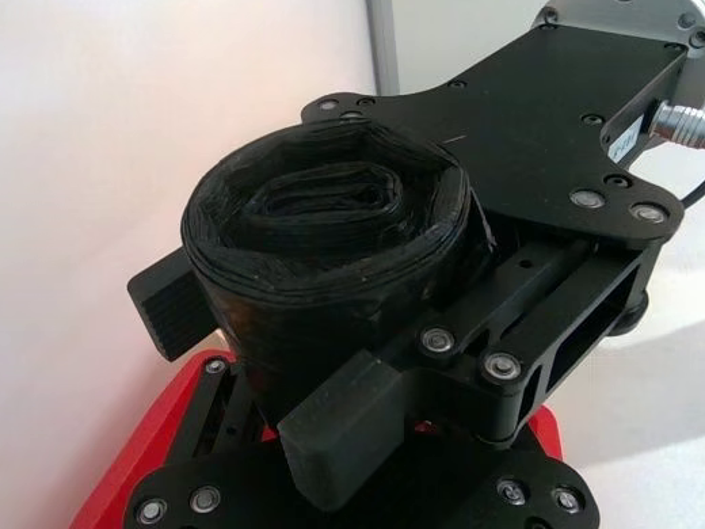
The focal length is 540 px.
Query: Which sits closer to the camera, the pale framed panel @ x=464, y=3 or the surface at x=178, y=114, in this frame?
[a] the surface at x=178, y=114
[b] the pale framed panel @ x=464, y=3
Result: [a]
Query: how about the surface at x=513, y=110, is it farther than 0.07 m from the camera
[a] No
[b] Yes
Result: [b]
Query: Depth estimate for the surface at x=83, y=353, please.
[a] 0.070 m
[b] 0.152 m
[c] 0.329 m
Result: [c]
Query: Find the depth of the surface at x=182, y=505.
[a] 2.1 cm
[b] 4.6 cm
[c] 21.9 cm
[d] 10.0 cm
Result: [d]
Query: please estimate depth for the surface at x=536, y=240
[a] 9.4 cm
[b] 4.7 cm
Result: [a]
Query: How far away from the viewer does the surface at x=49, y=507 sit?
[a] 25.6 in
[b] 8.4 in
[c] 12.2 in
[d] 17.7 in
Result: [c]
